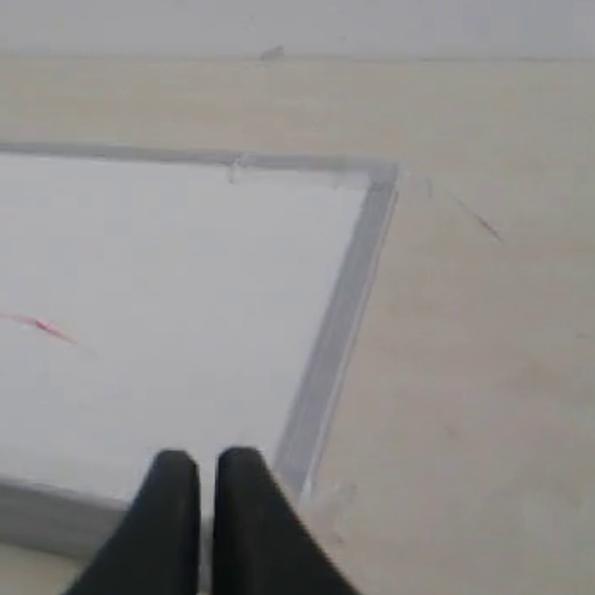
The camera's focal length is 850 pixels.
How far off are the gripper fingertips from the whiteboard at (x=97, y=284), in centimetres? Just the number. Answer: 36.0
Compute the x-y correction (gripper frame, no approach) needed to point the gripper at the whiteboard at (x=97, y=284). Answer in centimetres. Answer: left: 6.0 / down: 9.5
